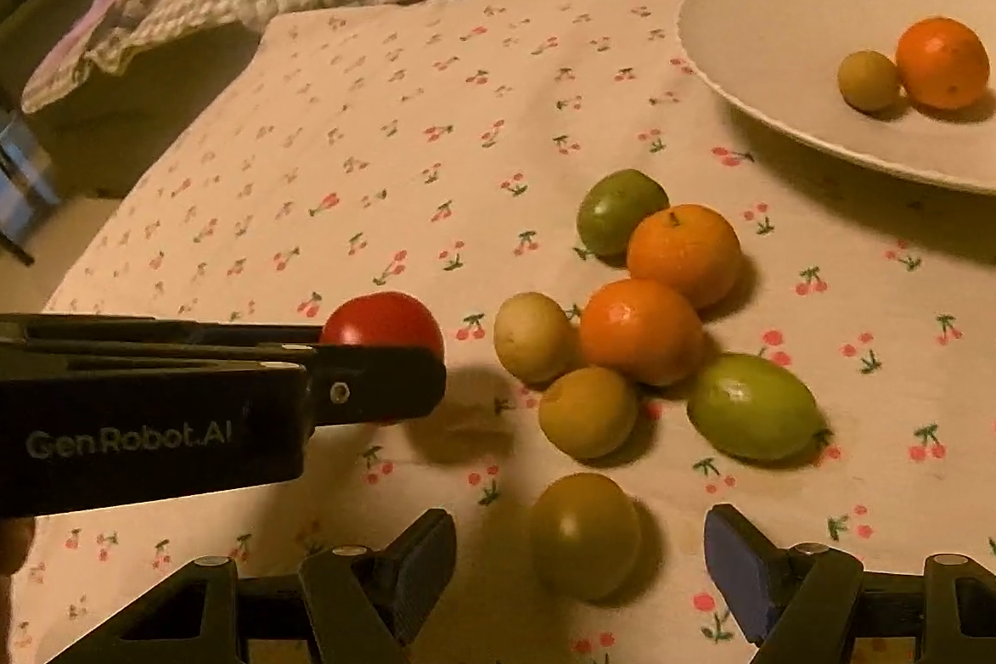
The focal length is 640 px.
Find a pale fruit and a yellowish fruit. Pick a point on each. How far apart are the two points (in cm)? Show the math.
Pale fruit: at (532, 334), depth ≈ 18.9 cm
Yellowish fruit: at (588, 410), depth ≈ 17.1 cm
Gap across the image ≈ 2.7 cm
Depth gap = 18.9 - 17.1 = 1.8 cm
Total distance = √(gap across the image² + depth gap²) = √(2.7² + 1.8²) = 3.2 cm
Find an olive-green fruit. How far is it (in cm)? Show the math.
Position in the image: (585, 534)
Edge pixels: (590, 472), (590, 603)
Apparent span = 603 - 472 = 131 px
True span ≈ 3.3 cm
Distance = focal length · true span / apparent span = 640 · 3.3 / 131 = 16.1 cm
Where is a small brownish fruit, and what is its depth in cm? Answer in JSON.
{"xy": [868, 79], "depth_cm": 21.8}
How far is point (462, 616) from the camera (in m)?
0.164
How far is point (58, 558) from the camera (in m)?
0.208
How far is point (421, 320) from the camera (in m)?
0.174
